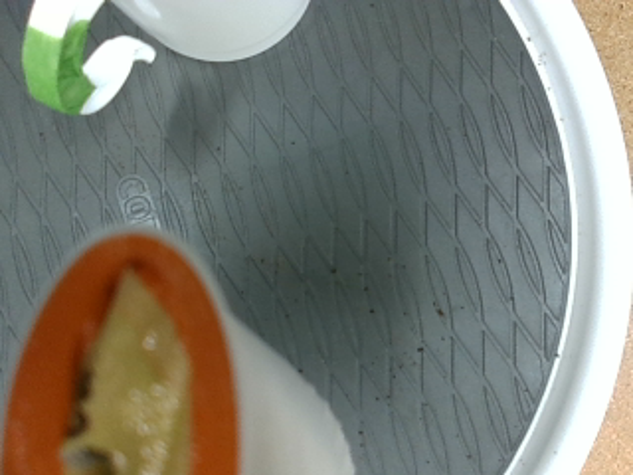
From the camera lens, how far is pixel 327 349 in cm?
19.2

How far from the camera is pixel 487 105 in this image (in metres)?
0.19

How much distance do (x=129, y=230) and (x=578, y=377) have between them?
146 millimetres

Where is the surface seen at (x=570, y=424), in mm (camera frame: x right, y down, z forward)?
(72, 55, 180)

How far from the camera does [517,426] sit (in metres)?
0.19

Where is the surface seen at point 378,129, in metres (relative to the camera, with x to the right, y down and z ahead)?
(0.017, -0.034, 0.195)

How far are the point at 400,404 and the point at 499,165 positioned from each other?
0.08 meters

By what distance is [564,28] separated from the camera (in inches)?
7.34

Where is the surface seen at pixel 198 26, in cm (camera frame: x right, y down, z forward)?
(-3.6, -5.9, 17.0)

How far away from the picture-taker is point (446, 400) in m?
0.19

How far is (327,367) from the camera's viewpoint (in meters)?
0.19

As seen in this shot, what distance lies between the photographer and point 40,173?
0.20 metres

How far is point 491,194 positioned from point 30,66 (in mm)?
134

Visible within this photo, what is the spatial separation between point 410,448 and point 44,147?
150 millimetres

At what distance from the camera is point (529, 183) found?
19.3 cm

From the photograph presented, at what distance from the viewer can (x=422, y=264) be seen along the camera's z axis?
7.57 inches

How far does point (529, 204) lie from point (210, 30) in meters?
0.11
